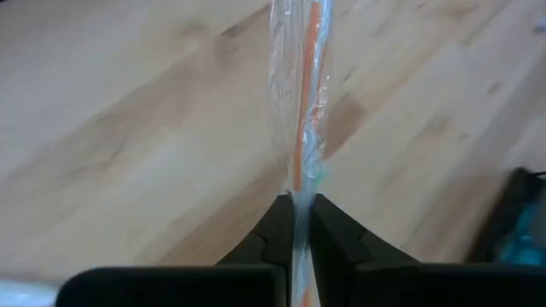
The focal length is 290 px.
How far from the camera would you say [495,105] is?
29.7 cm

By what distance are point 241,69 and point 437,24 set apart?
8.66 inches

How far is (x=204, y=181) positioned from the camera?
0.201 m

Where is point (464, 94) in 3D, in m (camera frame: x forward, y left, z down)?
(0.287, -0.197, -0.061)

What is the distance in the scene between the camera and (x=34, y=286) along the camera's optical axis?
161mm

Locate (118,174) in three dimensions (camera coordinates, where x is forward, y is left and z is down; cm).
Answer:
(18.7, 10.1, 1.4)

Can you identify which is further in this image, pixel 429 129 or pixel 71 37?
pixel 429 129

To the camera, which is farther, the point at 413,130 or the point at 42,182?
the point at 413,130

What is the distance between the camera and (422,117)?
26.6 cm

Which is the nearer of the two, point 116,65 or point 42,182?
point 42,182

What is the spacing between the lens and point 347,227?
0.076 meters

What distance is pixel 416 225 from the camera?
243 millimetres

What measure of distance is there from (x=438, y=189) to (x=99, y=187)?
0.897 ft

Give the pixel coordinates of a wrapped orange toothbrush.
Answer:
(305, 118)

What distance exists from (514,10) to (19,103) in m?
0.494

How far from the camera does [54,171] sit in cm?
17.7

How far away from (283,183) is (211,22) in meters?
0.138

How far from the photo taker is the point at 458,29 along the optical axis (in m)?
0.302
